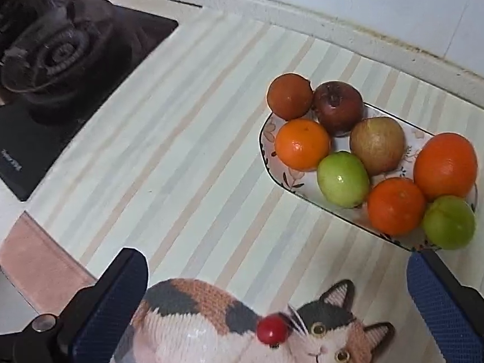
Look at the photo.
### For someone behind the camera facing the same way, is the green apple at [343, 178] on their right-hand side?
yes

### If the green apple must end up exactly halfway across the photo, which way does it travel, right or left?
left

